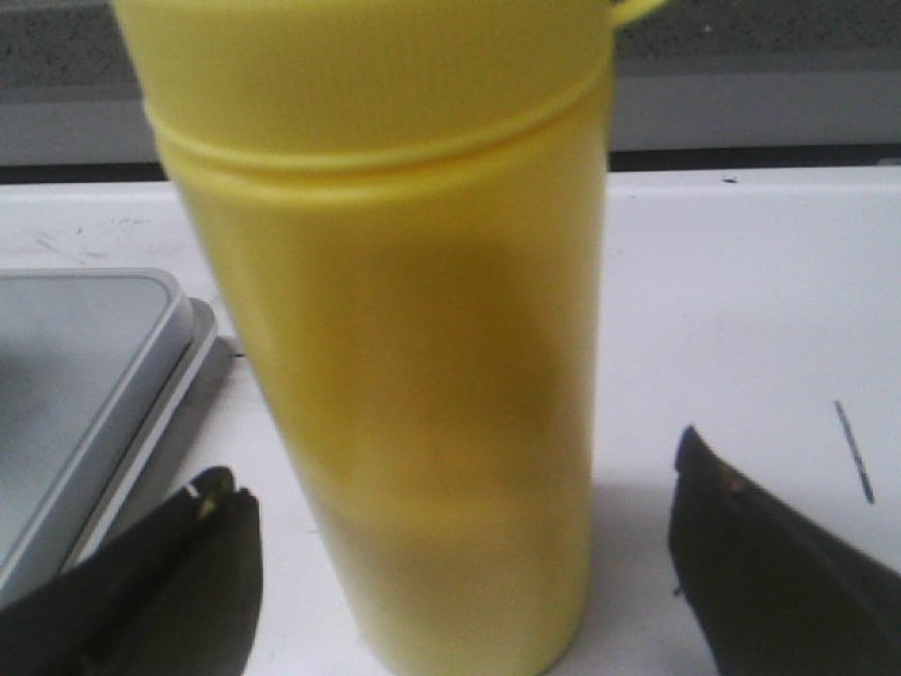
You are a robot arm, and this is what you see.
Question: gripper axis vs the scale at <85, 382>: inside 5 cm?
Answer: no

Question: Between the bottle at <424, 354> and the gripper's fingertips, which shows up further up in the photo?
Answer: the bottle at <424, 354>

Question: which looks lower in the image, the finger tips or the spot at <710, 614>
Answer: the spot at <710, 614>

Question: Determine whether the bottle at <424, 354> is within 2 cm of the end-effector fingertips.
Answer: no

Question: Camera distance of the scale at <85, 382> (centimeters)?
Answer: about 21.1 cm

